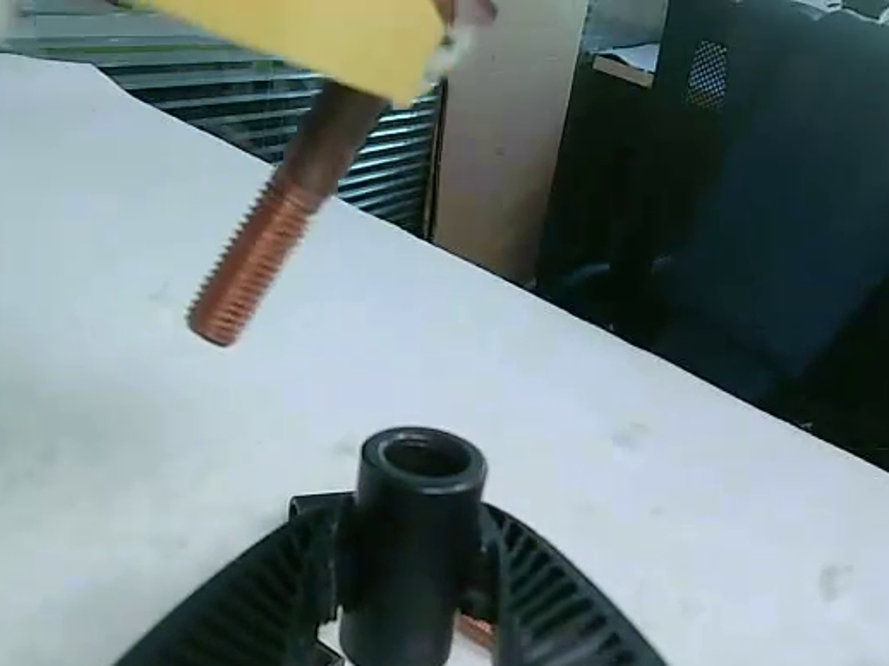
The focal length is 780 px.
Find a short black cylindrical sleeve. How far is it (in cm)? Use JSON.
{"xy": [417, 565], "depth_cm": 11.9}
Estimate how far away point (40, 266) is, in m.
0.42
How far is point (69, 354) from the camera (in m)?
0.36
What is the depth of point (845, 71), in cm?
37.2
